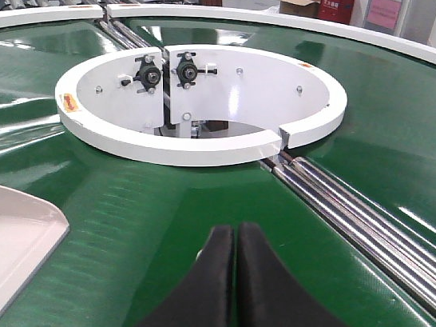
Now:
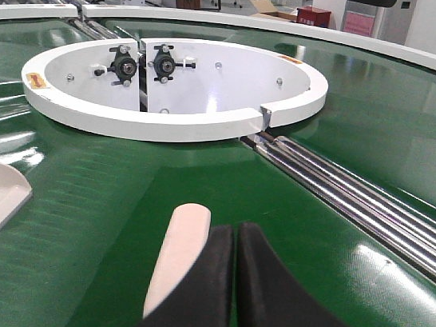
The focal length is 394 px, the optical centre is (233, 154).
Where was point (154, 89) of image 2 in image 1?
[177, 95]
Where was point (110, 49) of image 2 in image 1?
[136, 60]
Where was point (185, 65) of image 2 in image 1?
[207, 71]
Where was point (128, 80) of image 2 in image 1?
[153, 87]
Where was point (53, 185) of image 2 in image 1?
[89, 214]
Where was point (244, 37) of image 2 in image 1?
[265, 37]
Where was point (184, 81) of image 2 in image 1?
[206, 86]
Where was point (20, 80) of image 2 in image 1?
[53, 97]
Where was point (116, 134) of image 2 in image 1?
[144, 159]
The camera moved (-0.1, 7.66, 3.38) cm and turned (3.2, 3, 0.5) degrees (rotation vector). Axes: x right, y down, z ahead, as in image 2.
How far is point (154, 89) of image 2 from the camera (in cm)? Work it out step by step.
Match in image 1: (177, 95)
Lens distortion: small
With the camera's turn undone = (177, 95) rotated by (-3.2, -3, -0.5) degrees = (156, 117)
Disparity in y = 117 - 89 = 28 px
Pixels from centre = 117 - 154 = -37 px
Depth = (focal length · move down - pixels from centre · move ahead) / disparity = (394 · 7.66 - (-37) · 3.38) / 28 = (3018.04 - (-125.06)) / 28 = 3143.1 / 28 = 112.3 cm
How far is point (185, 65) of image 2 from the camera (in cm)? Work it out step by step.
Match in image 1: (207, 71)
Lens distortion: small
With the camera's turn undone = (207, 71) rotated by (-3.2, -3, -0.5) degrees = (186, 94)
Disparity in y = 94 - 65 = 29 px
Pixels from centre = 94 - 154 = -60 px
Depth = (focal length · move down - pixels from centre · move ahead) / disparity = (394 · 7.66 - (-60) · 3.38) / 29 = (3018.04 - (-202.8)) / 29 = 3220.84 / 29 = 111.1 cm
